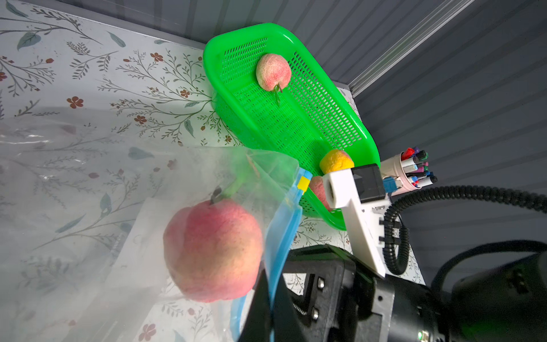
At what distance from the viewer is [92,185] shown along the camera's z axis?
240 millimetres

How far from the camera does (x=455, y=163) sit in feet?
1.711

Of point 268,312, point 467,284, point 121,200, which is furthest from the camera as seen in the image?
point 121,200

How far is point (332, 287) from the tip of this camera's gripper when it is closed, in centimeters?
5.9

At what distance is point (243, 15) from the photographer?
0.384 metres

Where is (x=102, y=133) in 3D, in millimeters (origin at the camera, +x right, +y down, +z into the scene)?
(-235, -47, 262)

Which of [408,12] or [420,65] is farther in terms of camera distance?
[420,65]

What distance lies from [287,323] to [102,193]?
284 mm

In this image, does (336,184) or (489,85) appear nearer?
(336,184)

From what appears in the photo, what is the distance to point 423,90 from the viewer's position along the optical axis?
571mm

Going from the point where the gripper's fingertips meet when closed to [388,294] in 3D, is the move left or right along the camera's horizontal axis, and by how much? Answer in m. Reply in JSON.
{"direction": "right", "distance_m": 0.069}

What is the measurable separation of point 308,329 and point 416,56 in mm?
745

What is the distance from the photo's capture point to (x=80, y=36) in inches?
11.32

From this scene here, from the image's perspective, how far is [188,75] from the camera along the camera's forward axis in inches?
14.26

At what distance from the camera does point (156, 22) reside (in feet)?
1.147

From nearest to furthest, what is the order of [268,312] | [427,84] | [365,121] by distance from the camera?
[268,312] < [427,84] < [365,121]

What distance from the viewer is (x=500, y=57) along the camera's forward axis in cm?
44.9

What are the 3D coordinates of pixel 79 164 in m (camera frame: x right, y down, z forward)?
(-0.243, -0.007, 0.239)

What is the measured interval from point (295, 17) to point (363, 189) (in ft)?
1.398

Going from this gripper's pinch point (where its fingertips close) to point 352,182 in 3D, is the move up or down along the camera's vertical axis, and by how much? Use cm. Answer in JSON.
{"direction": "up", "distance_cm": 4.1}

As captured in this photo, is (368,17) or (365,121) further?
(365,121)

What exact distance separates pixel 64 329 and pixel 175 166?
196mm

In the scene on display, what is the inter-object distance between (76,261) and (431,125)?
0.796 meters

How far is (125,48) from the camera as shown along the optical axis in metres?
0.317

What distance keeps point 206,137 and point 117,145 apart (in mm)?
124

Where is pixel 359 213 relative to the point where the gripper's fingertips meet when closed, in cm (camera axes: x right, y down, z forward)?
(6.5, -2.0, 4.9)

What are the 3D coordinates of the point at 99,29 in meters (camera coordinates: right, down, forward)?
(-0.277, -0.210, 0.305)
